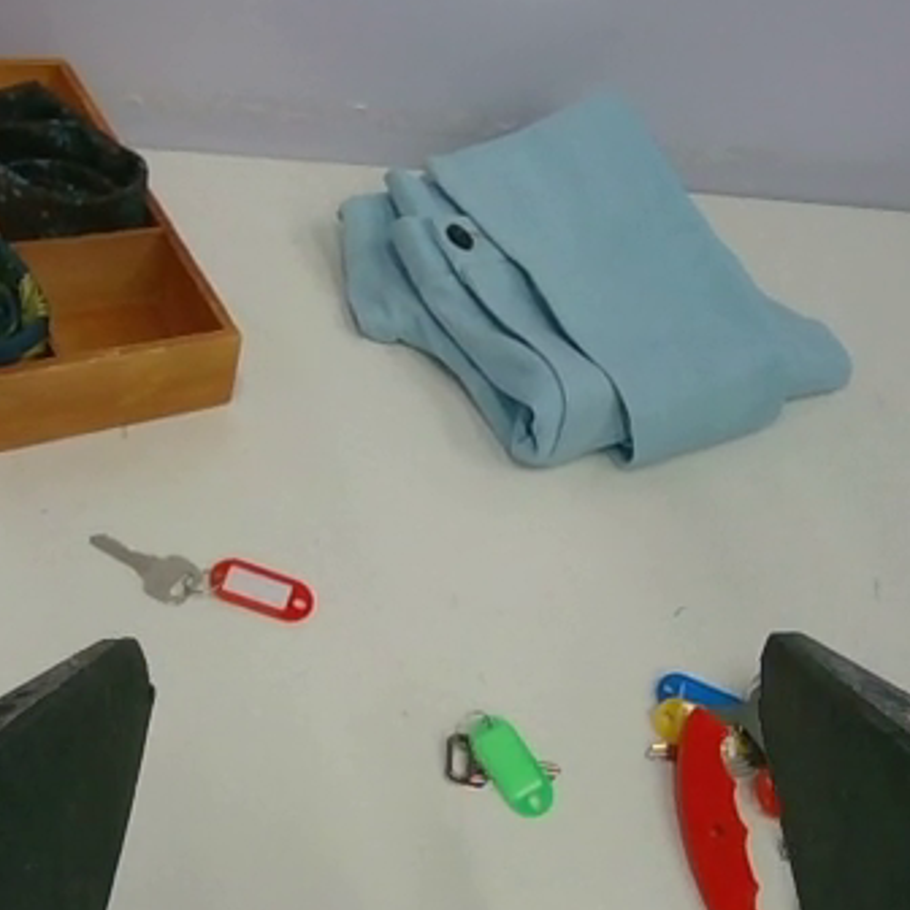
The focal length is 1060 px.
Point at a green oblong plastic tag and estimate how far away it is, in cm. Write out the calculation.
Location: (499, 751)
Edges: (476, 720), (544, 811)
Size in pixels = √((544 − 476)² + (811 − 720)²) = 114 px
Real size ≈ 4.8 cm
Depth = focal length × real size / size in pixels = 1060 × 4.8 / 114 = 44.6 cm
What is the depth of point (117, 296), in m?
0.564
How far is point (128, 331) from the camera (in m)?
0.562
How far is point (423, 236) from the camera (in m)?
0.609
